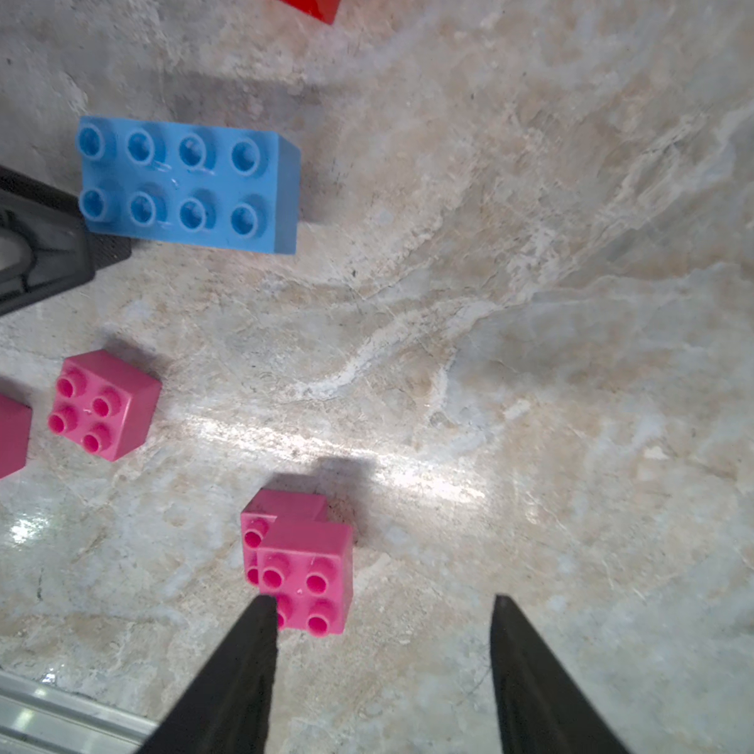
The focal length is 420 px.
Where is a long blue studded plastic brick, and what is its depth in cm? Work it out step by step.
Pixel: (175, 181)
Edges: (82, 175), (298, 195)
Apparent span = √((298 - 82)² + (195 - 175)²) = 217 px
True span ≈ 6.7 cm
Distance = focal length × true span / apparent span = 420 × 6.7 / 217 = 13.0 cm
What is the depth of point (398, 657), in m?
0.201
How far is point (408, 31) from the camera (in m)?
0.144
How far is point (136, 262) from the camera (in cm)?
17.6
